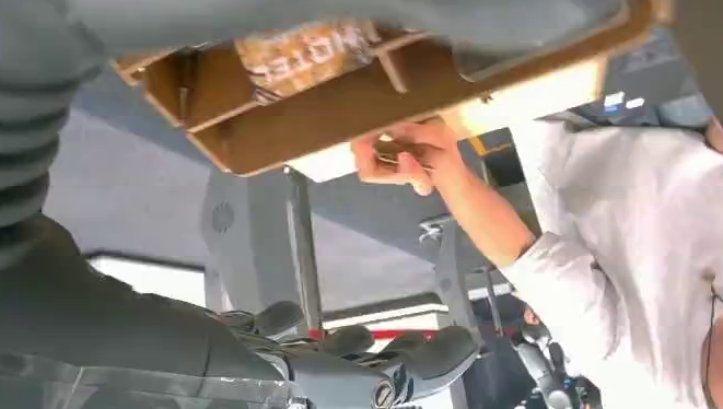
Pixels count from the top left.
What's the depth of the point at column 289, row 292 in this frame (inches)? 46.2 inches
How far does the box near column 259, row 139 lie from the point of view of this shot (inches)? 9.5 inches
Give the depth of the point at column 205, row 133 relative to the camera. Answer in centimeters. 24.0 centimeters
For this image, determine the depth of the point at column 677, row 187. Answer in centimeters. 75.1 centimeters
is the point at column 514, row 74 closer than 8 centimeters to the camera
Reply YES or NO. NO
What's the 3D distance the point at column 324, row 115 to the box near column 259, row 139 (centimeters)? 3.7 centimeters
